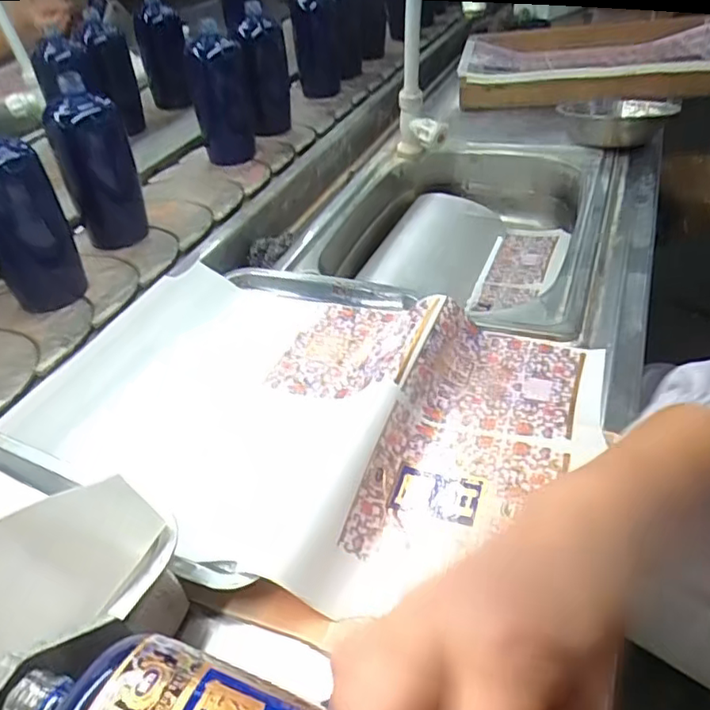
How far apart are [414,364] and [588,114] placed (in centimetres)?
63.3

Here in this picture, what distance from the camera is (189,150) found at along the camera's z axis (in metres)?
1.01

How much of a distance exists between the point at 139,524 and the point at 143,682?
13.3 centimetres

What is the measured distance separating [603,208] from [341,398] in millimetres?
420

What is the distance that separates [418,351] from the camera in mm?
510

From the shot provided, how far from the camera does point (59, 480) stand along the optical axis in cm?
41.6

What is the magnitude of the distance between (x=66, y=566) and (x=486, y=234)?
2.740ft

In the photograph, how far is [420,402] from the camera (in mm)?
495

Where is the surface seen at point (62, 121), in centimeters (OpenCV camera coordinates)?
(-32.8, -26.2, 66.7)

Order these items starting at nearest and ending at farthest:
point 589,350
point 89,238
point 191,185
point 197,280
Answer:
point 589,350 → point 197,280 → point 89,238 → point 191,185

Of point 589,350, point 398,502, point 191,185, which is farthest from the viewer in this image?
point 191,185

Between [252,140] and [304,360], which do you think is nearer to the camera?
[304,360]

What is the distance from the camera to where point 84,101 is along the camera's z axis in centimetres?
67.1

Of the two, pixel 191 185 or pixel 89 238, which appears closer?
pixel 89 238

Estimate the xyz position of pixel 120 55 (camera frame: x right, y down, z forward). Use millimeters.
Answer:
(-393, -502, 997)

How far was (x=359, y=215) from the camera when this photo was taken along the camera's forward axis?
105.1 cm

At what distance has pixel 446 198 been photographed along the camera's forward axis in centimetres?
94.1

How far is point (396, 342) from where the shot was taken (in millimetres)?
540

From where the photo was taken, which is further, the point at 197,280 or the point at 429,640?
the point at 197,280

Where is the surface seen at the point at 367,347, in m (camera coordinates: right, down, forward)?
(0.012, -0.007, 0.569)

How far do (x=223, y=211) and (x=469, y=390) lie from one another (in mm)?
452

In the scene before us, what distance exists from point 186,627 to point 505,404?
0.29 meters

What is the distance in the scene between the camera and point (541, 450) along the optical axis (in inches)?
17.66
